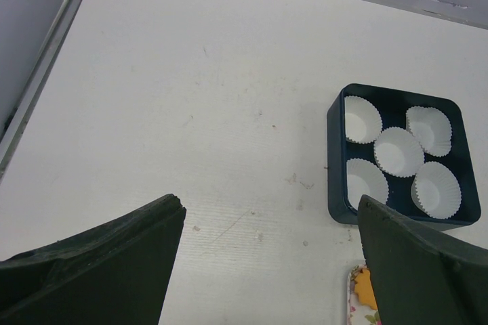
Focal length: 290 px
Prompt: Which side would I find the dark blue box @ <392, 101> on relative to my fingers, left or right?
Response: Right.

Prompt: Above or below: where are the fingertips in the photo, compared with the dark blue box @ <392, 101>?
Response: Below.

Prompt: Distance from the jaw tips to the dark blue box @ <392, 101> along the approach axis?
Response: Roughly 27.5 centimeters.

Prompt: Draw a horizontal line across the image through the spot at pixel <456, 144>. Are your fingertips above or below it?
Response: Below.

